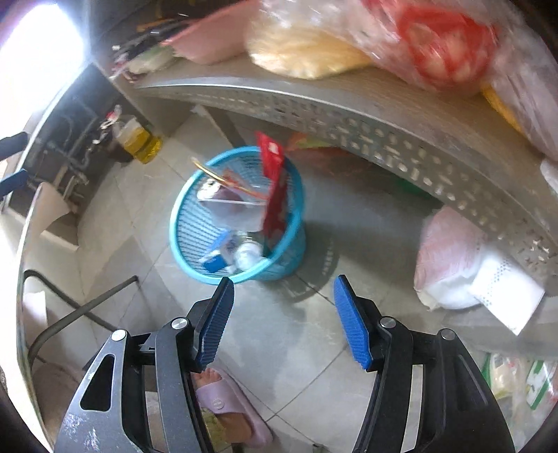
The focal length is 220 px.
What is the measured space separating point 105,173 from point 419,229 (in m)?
1.827

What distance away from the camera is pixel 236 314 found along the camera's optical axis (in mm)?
496

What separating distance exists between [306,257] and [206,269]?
0.234 m

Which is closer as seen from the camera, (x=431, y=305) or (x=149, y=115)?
(x=431, y=305)

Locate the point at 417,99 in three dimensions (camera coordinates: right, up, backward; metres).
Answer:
(0.111, 0.110, -0.131)

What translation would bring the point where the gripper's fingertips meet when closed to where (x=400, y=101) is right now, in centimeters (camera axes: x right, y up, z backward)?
(9.4, 14.2, -0.7)

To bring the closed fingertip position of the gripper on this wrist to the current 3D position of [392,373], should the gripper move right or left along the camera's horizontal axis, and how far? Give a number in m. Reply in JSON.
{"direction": "right", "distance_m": 0.032}

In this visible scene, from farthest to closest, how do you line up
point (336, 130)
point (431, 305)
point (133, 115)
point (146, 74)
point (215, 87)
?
point (133, 115), point (146, 74), point (431, 305), point (215, 87), point (336, 130)

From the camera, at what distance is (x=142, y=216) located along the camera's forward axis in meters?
0.768

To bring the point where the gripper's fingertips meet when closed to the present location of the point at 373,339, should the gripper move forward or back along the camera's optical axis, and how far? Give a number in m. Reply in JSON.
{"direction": "back", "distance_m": 0.060}

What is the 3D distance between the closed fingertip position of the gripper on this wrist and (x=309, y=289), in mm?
358

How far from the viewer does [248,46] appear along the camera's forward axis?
0.225 meters

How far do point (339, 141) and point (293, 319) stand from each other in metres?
0.387

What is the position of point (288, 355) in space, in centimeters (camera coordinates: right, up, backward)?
(0.7, -28.4, -42.5)

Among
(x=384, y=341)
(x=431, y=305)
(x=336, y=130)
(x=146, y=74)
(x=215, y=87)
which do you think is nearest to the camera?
(x=384, y=341)

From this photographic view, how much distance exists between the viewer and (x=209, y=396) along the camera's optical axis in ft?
1.182

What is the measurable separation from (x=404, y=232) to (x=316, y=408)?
0.455 meters

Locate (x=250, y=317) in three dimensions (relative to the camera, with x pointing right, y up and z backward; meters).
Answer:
(-0.085, -0.213, -0.483)

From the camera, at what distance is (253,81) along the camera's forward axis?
214 mm

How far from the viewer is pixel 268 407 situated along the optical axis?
38.4 centimetres

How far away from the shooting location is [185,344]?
0.068m

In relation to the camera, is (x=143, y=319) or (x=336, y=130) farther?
(x=143, y=319)

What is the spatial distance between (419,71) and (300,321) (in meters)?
0.480

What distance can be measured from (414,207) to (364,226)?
0.136m

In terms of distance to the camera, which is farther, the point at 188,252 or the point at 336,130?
the point at 188,252

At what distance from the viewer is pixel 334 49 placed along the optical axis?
0.160 meters

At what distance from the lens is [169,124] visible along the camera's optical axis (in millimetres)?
907
